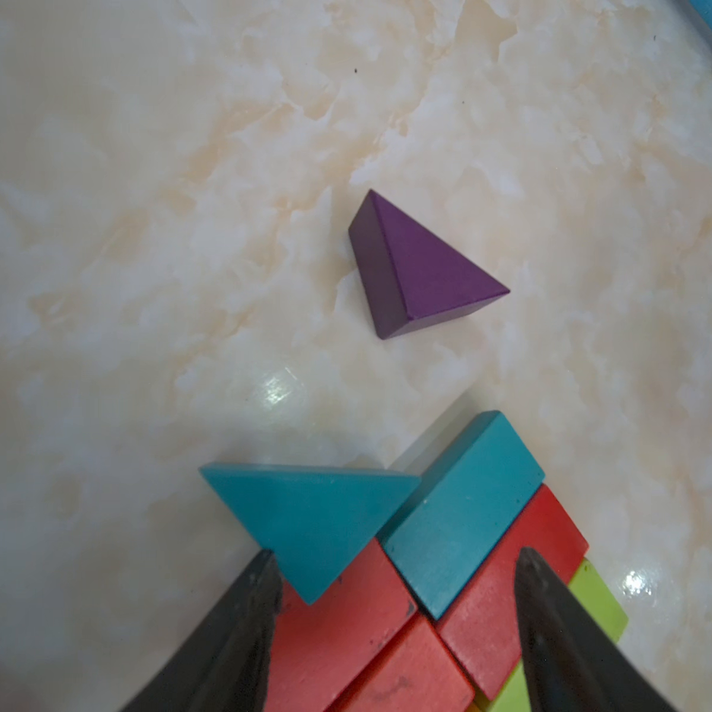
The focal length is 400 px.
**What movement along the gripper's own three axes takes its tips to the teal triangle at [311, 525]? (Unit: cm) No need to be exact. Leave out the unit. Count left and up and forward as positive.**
[+2, +1, +1]

